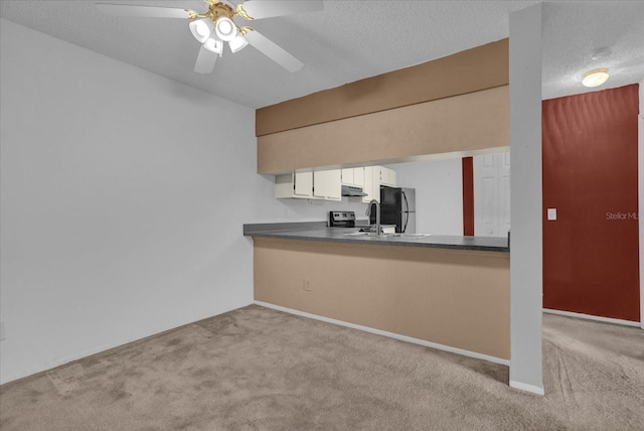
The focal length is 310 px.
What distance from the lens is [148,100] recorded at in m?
2.64

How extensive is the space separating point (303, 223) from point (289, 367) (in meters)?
2.26

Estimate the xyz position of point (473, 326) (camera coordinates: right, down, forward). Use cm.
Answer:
(108, 79, 223)

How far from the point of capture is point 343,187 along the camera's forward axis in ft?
14.8

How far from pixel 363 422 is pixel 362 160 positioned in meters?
1.94

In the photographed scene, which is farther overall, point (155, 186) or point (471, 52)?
point (155, 186)

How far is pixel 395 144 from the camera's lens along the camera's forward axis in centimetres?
257

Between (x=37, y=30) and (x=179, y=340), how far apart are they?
240cm

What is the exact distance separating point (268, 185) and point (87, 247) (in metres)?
1.90

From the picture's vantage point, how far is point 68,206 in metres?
2.20

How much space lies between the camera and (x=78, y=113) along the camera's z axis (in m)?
2.25

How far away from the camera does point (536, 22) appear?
1798 millimetres

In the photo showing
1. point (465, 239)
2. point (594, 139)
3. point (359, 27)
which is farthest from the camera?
point (594, 139)

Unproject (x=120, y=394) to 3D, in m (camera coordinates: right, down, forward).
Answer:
(-1.17, 1.04, 1.82)

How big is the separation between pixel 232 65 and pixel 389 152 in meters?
1.46

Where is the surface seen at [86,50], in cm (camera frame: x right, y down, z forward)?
(-173, -120, 229)

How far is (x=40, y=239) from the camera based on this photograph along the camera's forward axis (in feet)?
6.82

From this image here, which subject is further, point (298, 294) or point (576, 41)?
point (298, 294)

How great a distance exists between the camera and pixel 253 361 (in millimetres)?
2217

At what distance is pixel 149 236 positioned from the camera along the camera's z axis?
2.65 meters

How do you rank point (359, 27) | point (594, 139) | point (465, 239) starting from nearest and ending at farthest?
point (359, 27)
point (465, 239)
point (594, 139)

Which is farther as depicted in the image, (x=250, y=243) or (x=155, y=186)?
(x=250, y=243)

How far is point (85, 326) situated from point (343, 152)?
2.45m
